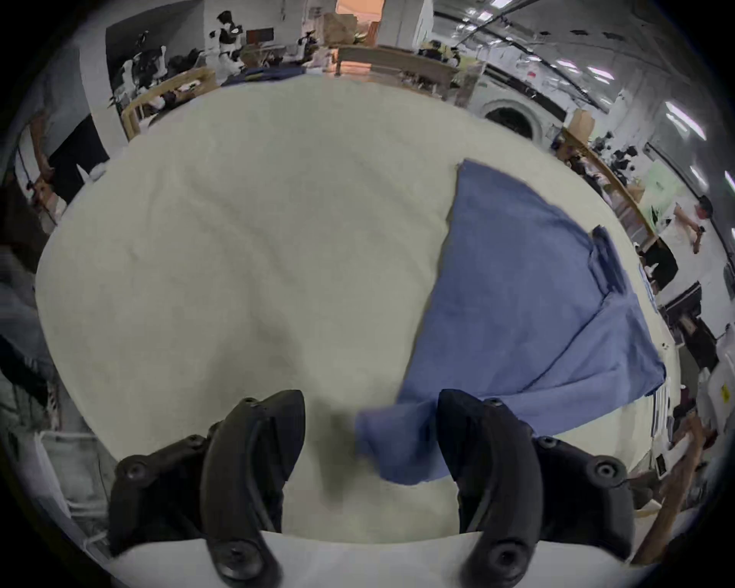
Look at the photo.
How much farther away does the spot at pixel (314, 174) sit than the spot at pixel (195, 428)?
Roughly 11.1 cm farther from the camera.
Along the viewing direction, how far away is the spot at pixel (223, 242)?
Maybe 14.7 cm.
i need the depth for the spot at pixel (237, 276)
Roughly 13.6 cm from the viewpoint.
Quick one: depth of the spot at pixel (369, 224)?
Somewhere near 17.7 cm.
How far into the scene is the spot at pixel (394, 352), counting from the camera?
Estimated at 13.1 cm.
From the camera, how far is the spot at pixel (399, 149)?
That's 25.8 cm.
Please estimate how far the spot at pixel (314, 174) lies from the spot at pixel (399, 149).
Somewhere around 13.8 cm.
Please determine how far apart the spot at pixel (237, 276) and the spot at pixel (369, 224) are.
It's about 11.2 cm.
